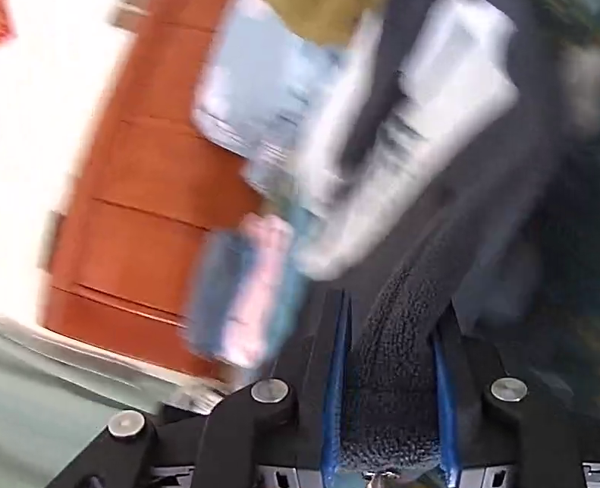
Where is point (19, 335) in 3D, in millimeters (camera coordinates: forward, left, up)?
(1331, 941, -325)

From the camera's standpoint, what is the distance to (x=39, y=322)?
1.305 m

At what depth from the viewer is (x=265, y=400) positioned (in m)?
0.080

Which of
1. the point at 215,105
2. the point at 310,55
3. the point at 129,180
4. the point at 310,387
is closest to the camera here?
the point at 310,387

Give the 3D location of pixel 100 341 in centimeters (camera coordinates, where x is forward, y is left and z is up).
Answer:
(130.8, 61.0, -30.6)

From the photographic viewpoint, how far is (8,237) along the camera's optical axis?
4.628 ft

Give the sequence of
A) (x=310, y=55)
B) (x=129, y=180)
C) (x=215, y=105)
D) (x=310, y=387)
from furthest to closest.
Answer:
1. (x=129, y=180)
2. (x=215, y=105)
3. (x=310, y=55)
4. (x=310, y=387)

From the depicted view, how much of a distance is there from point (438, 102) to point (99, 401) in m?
1.495

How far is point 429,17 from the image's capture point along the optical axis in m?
0.245

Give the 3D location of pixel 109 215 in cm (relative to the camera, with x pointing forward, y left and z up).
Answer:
(135.2, 58.9, 7.0)

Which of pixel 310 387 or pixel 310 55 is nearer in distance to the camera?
pixel 310 387

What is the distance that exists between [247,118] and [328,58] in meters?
0.410

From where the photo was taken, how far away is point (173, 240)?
1366mm

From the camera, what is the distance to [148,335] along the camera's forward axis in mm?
1328

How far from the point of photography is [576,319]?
0.142 m

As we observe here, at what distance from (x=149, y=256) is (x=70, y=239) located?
10.63 inches

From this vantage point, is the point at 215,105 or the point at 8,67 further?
the point at 8,67

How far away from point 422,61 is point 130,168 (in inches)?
50.48

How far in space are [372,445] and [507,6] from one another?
18.3cm

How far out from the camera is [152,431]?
0.077 metres

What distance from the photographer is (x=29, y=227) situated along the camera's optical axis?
1.432 m

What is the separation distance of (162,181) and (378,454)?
1.383 metres
